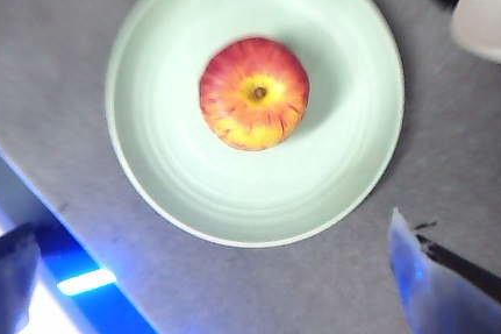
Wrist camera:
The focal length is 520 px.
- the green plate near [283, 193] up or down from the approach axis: down
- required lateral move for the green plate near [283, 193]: right
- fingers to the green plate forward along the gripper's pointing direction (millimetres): 210
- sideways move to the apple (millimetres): 22 right
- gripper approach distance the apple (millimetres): 185
